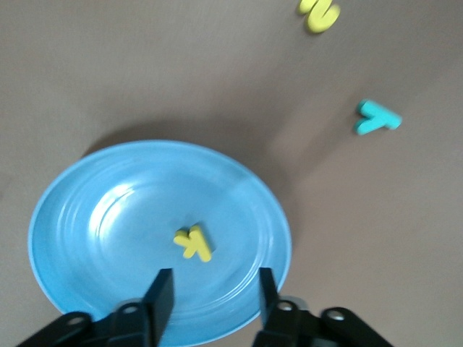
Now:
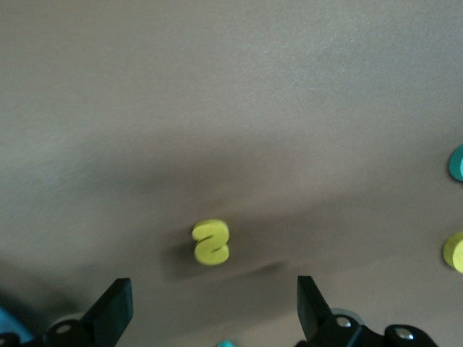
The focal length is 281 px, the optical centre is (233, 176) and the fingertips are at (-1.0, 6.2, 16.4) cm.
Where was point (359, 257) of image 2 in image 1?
out of view
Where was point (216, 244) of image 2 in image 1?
[325, 7]
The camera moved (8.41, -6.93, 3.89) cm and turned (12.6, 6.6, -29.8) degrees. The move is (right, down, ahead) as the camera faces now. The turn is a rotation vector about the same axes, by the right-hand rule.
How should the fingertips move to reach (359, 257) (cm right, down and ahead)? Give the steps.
In image 1: out of view, so can't triangulate
Estimated depth ≈ 17.3 cm
Right of the camera = (x - centre x) × depth / focal length = (359 - 233) × 17.3 / 281 = 7.8 cm
Down from the camera = (y - centre y) × depth / focal length = (257 - 176) × 17.3 / 281 = 5.0 cm
From the fingertips = (right, down, depth) - fingertips = (7.8, 5.0, 17.3) - (-1.0, 6.2, 16.4) = (8.8, -1.2, 0.9) cm
Is that point where the fingertips would close? no
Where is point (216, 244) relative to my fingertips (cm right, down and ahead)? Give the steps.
In image 1: (325, 7)
Lens distortion: small
With the camera's turn undone = (325, 7) rotated by (-12.6, -6.6, 29.8) degrees = (334, 135)
Shift in x = 334 - 216 = 118 px
Pixels from centre = 334 - 233 = 101 px
Depth = (focal length × move right - pixels from centre × move ahead) / shift = (281 × 8.41 - 101 × 3.89) / 118 = (2363.21 - 392.89) / 118 = 1970.32 / 118 = 16.7 cm
Right of the camera = (x - centre x) × depth / focal length = (216 - 233) × 16.7 / 281 = -1.0 cm
Down from the camera = (y - centre y) × depth / focal length = (244 - 176) × 16.7 / 281 = 4.0 cm
From the fingertips = (right, down, depth) - fingertips = (-1.0, 4.0, 16.7) - (-1.0, 6.2, 16.4) = (0.0, -2.2, 0.3) cm
Is that point where the fingertips would close? no
